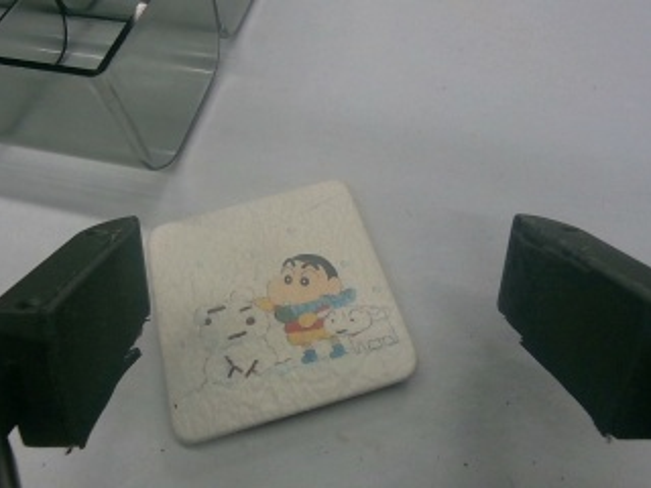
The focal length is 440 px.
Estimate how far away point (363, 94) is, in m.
0.149
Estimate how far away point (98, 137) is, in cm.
11.7
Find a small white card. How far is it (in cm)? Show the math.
Location: (281, 330)
Edges: (161, 340), (381, 274)
Size in the image = √((381 - 161)² + (340 - 274)²) = 230 px
Actual size ≈ 5.7 cm
Distance = focal length × actual size / size in the image = 440 × 5.7 / 230 = 10.9 cm
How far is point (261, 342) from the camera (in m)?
0.106
